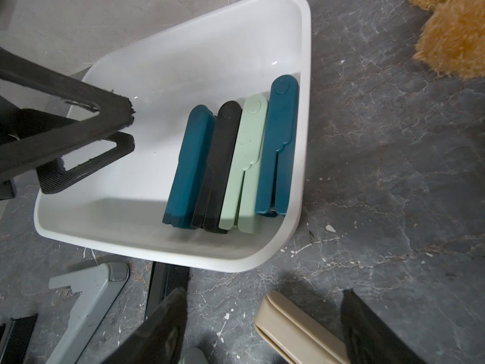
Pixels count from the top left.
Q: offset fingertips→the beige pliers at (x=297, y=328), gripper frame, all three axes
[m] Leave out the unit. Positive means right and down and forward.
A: 0.02, 0.07, 0.03
